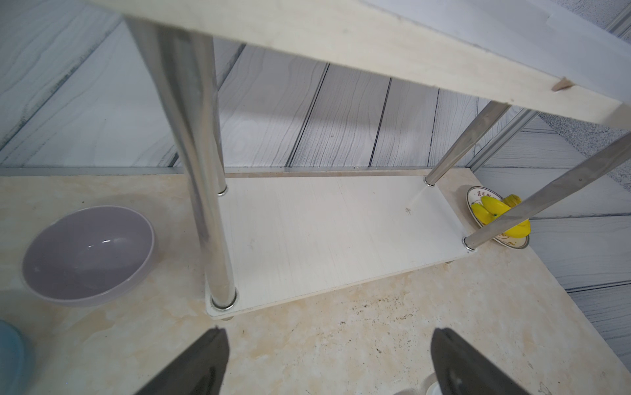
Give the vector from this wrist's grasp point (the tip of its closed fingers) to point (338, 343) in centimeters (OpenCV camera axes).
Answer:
(2.3, 13.9, 23.9)

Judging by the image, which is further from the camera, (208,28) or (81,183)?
(81,183)

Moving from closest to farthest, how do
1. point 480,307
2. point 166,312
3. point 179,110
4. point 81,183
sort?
1. point 179,110
2. point 166,312
3. point 81,183
4. point 480,307

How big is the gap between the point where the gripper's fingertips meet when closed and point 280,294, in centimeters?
20.4

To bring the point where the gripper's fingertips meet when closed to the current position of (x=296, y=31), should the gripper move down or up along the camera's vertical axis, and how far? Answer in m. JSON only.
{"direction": "up", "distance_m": 0.095}

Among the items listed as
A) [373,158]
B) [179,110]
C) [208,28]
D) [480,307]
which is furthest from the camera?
[373,158]

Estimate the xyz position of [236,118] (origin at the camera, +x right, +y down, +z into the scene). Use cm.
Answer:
(-15.6, -15.3, 39.5)

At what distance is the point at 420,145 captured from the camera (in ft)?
2.058

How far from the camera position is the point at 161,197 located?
367 millimetres

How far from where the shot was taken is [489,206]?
21.80 inches

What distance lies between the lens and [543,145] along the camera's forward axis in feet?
2.040

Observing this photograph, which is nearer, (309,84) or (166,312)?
(166,312)

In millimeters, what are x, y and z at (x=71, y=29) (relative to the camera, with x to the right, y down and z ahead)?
(-287, -192, 253)

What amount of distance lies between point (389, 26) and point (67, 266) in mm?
392

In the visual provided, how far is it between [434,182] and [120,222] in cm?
57.2

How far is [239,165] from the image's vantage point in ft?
1.534

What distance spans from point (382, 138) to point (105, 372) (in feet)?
1.973

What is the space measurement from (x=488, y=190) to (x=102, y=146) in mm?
910

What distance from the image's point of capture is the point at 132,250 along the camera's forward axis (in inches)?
11.69

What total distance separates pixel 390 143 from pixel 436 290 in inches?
13.60

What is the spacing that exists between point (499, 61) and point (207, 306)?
1.008 feet

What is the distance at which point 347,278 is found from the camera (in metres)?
0.325

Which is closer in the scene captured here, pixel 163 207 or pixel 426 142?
pixel 163 207

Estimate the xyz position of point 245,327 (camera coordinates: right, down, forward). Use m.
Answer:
(-0.109, 0.153, 0.307)

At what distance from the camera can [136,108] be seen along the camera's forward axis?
335 millimetres

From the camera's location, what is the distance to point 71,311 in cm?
26.1

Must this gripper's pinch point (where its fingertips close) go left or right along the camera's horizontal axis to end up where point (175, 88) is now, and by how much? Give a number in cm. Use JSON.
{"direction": "left", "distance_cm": 4.8}
